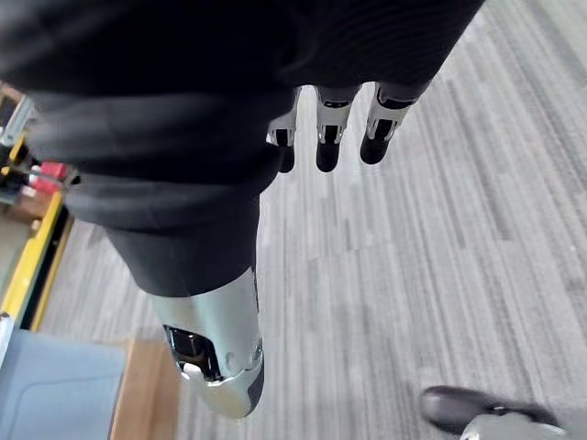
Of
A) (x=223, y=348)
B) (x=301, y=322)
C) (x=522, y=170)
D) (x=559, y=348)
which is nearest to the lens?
(x=223, y=348)

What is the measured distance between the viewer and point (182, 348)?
0.213 feet

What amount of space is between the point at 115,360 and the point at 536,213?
1116mm

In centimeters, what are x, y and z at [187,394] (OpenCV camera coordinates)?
(-31.9, 52.3, 90.6)

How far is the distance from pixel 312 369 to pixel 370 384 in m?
0.138

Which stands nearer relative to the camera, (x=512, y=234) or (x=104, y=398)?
(x=512, y=234)

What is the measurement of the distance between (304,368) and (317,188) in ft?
1.603

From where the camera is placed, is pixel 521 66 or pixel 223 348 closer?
pixel 223 348

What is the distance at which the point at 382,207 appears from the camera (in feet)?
2.257

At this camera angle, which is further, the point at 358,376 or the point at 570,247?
the point at 358,376

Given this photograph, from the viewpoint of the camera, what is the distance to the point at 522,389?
435mm

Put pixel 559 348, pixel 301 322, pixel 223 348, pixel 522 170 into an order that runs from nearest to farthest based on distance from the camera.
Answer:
pixel 223 348
pixel 559 348
pixel 522 170
pixel 301 322

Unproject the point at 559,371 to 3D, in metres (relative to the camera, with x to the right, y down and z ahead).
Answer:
(0.409, 0.210, 0.418)

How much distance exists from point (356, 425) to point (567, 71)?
2.702 ft

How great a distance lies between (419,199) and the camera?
0.644 metres

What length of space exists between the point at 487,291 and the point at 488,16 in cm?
70.8

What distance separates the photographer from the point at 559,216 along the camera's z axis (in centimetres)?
48.7

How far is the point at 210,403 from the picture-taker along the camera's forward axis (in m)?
0.077

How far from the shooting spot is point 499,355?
467 millimetres

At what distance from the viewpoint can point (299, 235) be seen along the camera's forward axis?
82.4cm

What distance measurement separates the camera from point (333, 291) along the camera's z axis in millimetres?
685

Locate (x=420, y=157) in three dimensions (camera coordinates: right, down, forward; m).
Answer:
(0.324, -0.181, 0.683)

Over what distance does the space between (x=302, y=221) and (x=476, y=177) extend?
436 mm
